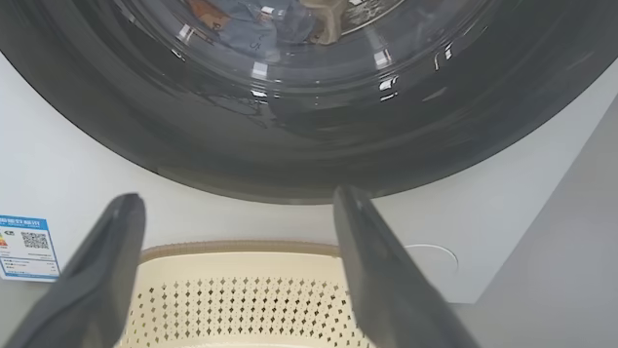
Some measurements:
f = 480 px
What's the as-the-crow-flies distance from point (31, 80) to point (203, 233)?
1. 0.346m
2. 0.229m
2
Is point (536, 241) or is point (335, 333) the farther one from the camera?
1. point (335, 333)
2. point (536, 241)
2
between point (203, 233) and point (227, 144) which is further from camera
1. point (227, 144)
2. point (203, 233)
2
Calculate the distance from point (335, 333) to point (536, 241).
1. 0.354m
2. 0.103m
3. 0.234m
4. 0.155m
1
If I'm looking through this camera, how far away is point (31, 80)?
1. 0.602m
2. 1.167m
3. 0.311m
3
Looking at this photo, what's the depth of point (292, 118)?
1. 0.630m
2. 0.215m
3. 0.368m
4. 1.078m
3
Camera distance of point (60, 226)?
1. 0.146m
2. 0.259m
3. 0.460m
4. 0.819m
3
